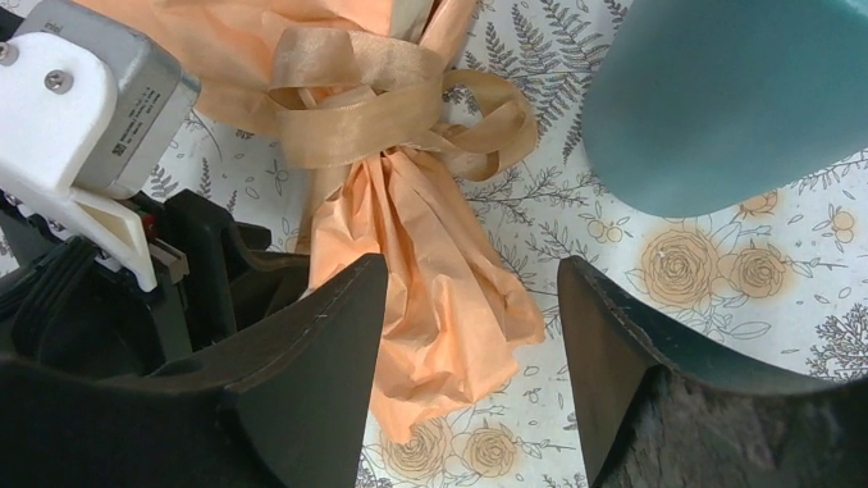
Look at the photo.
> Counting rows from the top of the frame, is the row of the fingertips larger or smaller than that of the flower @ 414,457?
smaller
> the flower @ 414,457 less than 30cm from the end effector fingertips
yes
